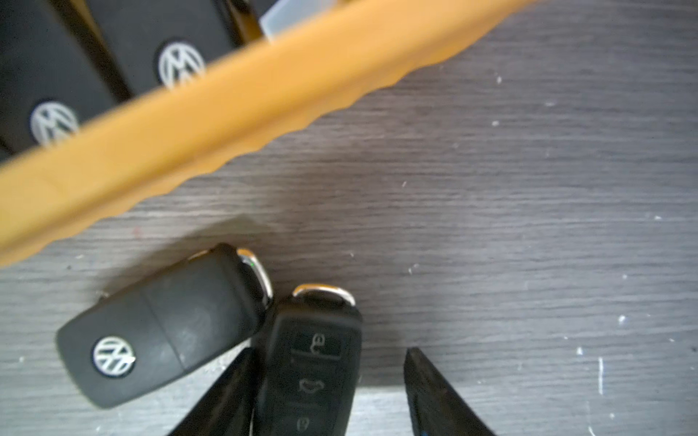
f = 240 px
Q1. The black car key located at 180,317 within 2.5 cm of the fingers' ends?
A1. no

